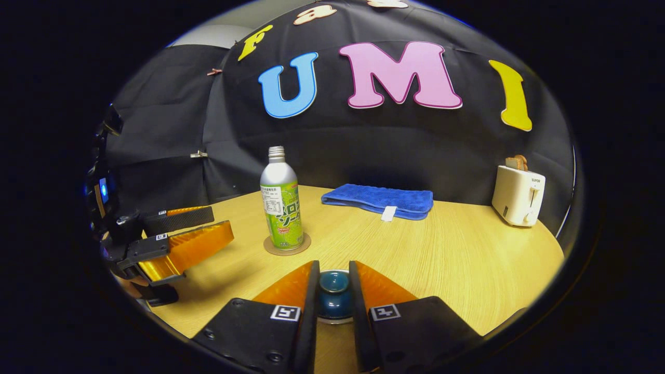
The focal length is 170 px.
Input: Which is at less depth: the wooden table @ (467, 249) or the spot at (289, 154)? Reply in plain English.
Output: Of the wooden table @ (467, 249) and the spot at (289, 154), the one in front from the camera's view is the wooden table @ (467, 249).
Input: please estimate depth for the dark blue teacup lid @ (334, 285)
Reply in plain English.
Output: The range from the camera to the dark blue teacup lid @ (334, 285) is 10.0 cm.
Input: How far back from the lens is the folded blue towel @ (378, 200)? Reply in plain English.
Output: As far as I can tell, the folded blue towel @ (378, 200) is 54.1 cm from the camera.
